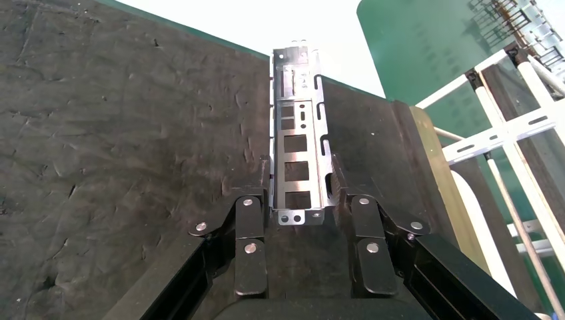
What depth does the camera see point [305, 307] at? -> 6.9 centimetres
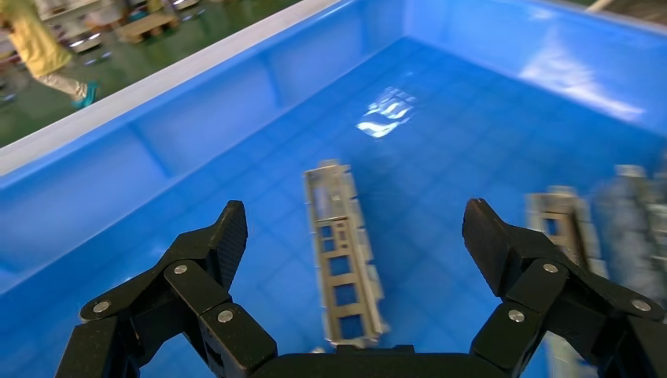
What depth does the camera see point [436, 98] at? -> 35.6 centimetres
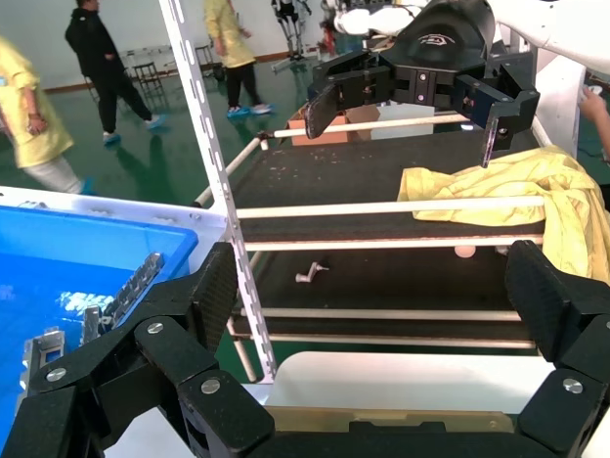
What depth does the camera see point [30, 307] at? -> 55.3 centimetres
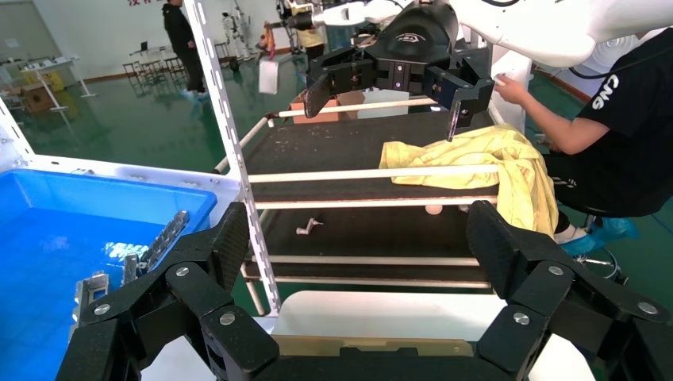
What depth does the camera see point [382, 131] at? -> 160.8 centimetres
